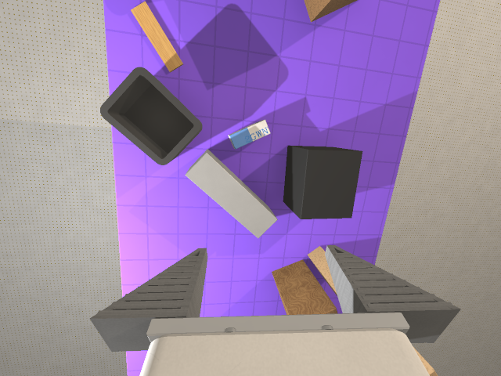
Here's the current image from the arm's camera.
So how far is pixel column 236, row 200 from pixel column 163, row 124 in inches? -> 6.4
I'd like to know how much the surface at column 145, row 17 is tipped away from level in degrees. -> 0
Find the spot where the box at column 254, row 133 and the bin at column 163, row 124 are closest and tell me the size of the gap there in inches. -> 1.7
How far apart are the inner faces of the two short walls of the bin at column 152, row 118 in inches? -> 3.4
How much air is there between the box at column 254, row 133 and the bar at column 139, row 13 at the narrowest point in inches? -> 4.8
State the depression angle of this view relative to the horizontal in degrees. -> 73
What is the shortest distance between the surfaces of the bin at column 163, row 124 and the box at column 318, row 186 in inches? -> 5.8
